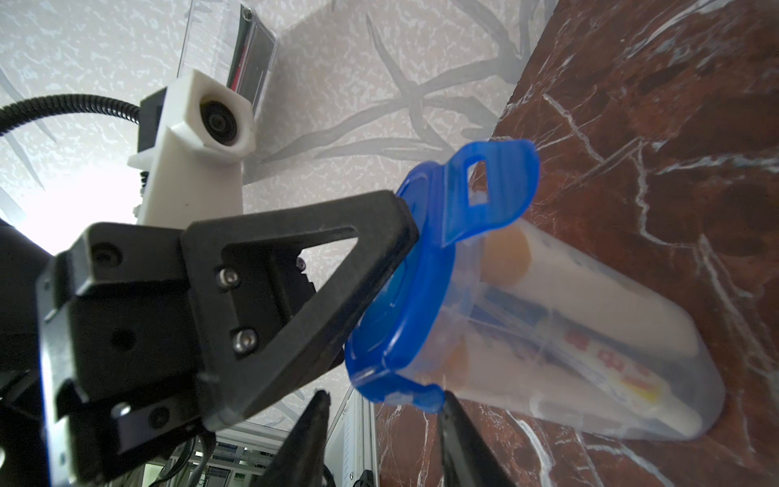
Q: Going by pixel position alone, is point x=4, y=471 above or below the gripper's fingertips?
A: below
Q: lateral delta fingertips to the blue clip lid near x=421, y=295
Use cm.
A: 1 cm to the right
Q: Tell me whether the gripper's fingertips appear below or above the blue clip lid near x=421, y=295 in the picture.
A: below
